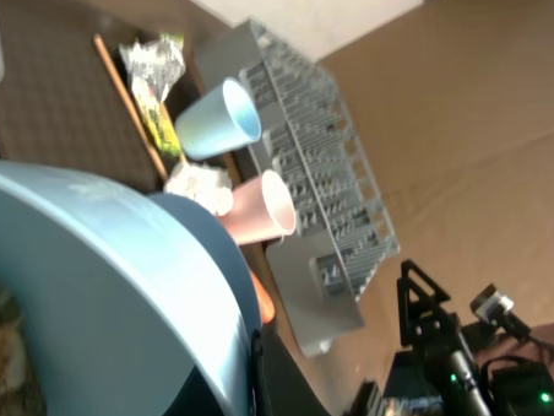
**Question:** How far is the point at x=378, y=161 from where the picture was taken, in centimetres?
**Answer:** 107.3 centimetres.

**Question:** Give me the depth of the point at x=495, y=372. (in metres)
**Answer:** 0.489 metres.

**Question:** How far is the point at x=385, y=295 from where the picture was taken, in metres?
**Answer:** 1.092 metres.

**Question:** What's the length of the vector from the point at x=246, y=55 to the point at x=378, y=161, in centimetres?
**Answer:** 60.2 centimetres.

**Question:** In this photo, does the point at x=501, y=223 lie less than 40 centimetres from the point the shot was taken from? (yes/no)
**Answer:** No.

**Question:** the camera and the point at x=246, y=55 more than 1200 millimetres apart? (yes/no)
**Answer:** No.

